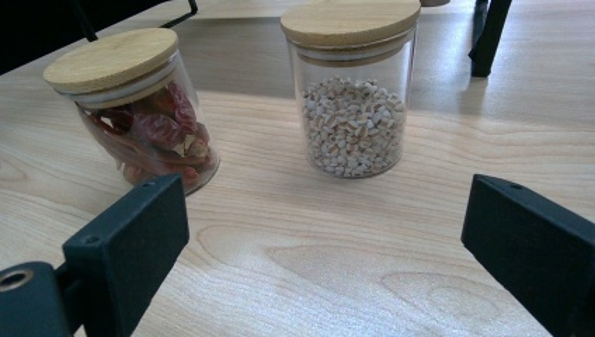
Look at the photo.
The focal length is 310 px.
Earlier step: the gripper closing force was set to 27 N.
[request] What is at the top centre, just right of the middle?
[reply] A clear jar of pale grains
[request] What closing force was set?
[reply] The closing force was set to 27 N.
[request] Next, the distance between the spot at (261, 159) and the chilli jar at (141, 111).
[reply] I get 86 mm.
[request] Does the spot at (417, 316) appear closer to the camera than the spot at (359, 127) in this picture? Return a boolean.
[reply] true
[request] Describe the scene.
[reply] Two clear jars with round wooden lids stand on a light wood-grain surface. The left one holds dried red pieces that look like chillies, and the other holds small pale grains. Dark gripper fingers show at the left and right edges.
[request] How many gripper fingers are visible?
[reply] Two gripper fingers are visible.
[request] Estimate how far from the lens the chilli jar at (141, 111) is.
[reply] It's roughly 162 mm from the lens.
